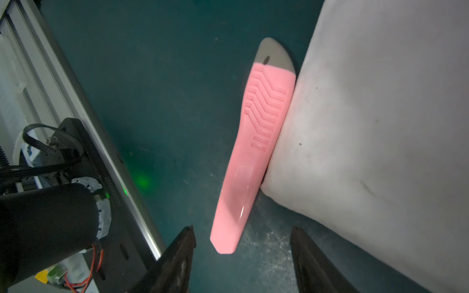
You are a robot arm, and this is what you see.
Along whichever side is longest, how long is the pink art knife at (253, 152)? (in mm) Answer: about 152 mm
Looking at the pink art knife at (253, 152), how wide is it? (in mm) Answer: about 28 mm
